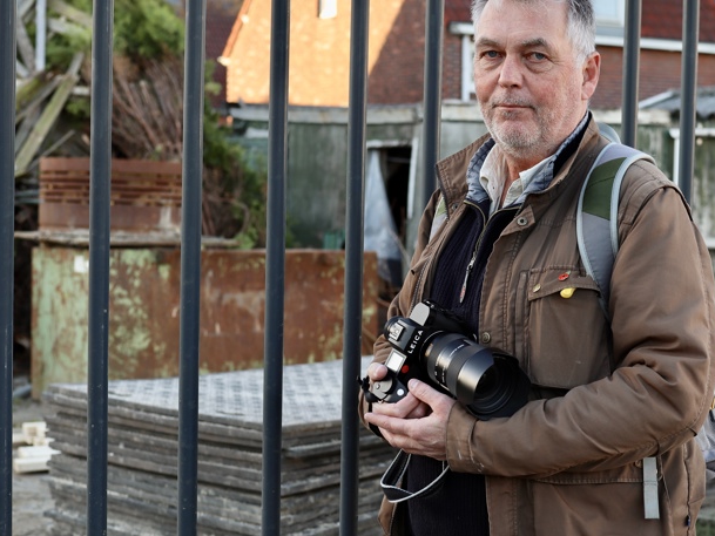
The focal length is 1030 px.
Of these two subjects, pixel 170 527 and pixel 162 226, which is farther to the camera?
pixel 162 226

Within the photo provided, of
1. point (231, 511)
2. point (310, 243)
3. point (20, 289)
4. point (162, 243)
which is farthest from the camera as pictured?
point (310, 243)

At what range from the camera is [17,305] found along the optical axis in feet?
39.9

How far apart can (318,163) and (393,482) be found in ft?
44.3

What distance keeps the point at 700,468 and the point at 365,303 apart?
847 cm

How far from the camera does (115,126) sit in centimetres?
1146

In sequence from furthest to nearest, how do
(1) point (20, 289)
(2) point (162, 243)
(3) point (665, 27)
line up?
(3) point (665, 27) → (1) point (20, 289) → (2) point (162, 243)

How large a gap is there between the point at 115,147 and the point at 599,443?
10458 mm

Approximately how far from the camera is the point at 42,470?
760 centimetres

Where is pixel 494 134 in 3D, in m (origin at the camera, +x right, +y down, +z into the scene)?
(0.27, -0.27, 2.04)

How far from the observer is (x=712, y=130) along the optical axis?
13732 mm

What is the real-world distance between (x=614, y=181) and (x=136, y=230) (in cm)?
805

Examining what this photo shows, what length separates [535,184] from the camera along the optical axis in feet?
6.42

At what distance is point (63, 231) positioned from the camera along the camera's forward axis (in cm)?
969

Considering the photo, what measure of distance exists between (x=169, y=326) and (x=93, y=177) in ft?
24.9

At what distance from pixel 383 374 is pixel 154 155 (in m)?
9.49

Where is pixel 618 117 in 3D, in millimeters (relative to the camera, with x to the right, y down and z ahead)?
(3508, -2026, 13728)

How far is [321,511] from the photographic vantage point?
3.71 meters

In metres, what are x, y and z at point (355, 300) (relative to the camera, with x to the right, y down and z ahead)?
(0.00, 0.07, 2.23)

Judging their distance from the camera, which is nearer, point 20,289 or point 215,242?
point 215,242

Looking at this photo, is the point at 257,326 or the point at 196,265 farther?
the point at 257,326

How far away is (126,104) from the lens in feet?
37.7

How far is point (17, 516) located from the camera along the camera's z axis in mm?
6420
